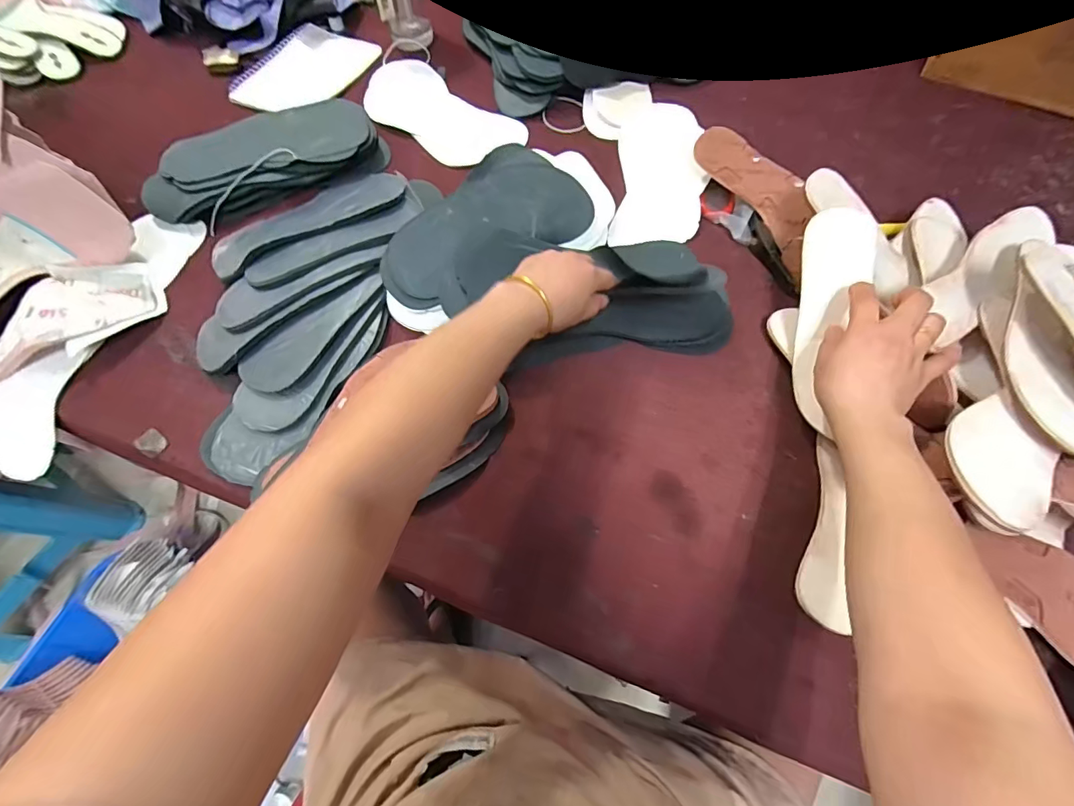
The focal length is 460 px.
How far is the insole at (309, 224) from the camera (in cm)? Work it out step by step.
Edge pixels: (211, 265), (403, 176)
Real size ~ 25.9 cm
Size in pixels = sqrt((403 - 211)**2 + (265 - 176)**2) = 212 px
Distance from the camera = focal length * real size / size in pixels = 460 * 25.9 / 212 = 56.2 cm
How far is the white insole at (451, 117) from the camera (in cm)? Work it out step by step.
Edge pixels: (391, 61), (525, 144)
Real size ~ 23.2 cm
Size in pixels = sqrt((525 - 391)**2 + (144 - 61)**2) = 158 px
Distance from the camera = focal length * real size / size in pixels = 460 * 23.2 / 158 = 67.5 cm
